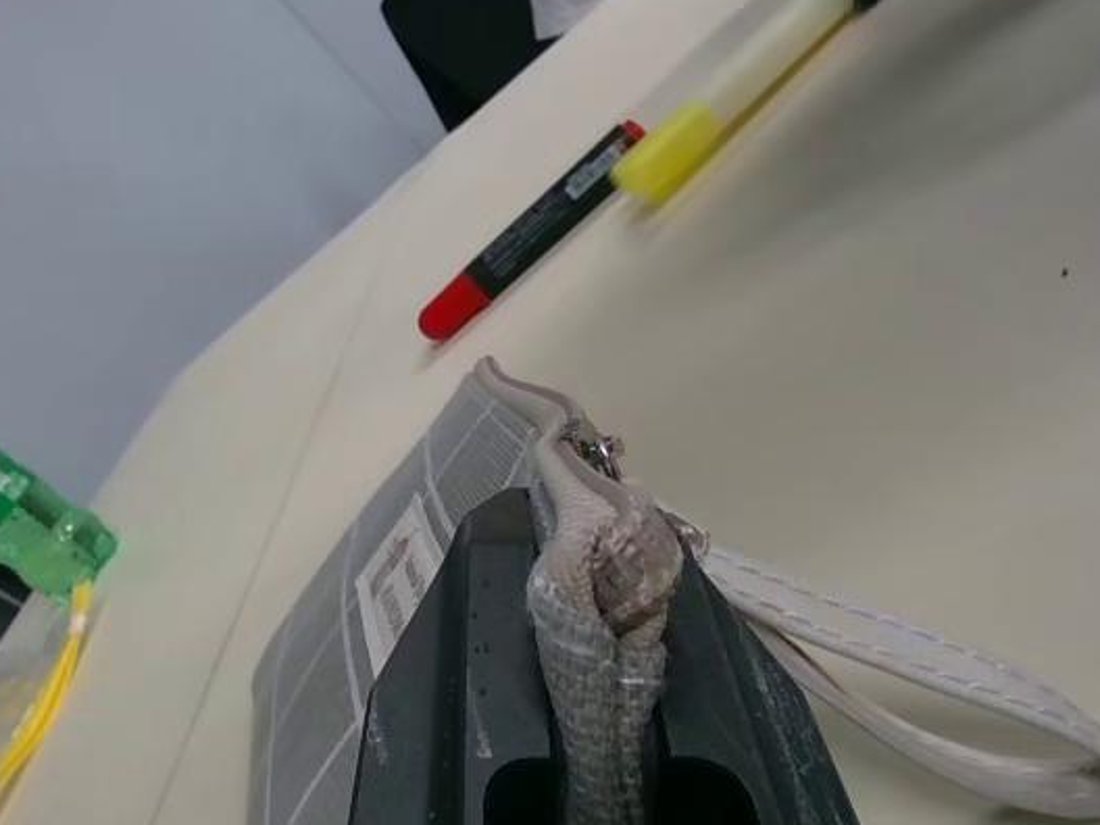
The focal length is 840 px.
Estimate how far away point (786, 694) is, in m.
0.066
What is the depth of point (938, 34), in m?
0.243
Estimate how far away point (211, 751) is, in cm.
27.7
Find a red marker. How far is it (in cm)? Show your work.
Position in the image: (586, 186)
Opposite edges: (427, 334), (642, 132)
Size in the image = sqrt((642 - 427)**2 + (334 - 132)**2) = 295 px
Real size ~ 12.6 cm
Distance = focal length * real size / size in the image = 840 * 12.6 / 295 = 35.9 cm
